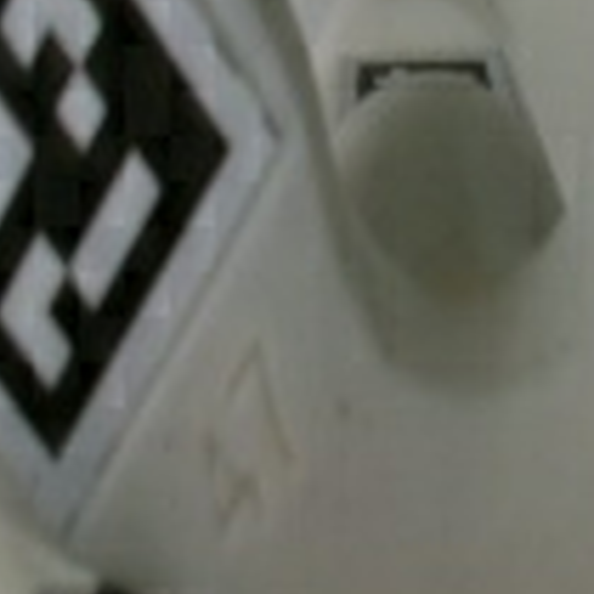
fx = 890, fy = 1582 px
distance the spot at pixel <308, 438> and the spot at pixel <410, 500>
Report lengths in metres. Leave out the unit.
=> 0.008
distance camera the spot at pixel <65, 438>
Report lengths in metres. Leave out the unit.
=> 0.069
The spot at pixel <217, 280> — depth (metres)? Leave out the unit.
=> 0.065
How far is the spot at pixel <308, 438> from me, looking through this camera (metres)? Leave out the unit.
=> 0.069
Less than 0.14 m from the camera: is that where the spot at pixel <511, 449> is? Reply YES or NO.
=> YES.
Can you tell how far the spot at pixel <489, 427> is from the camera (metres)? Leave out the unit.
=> 0.068
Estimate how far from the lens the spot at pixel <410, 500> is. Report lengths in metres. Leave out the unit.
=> 0.069
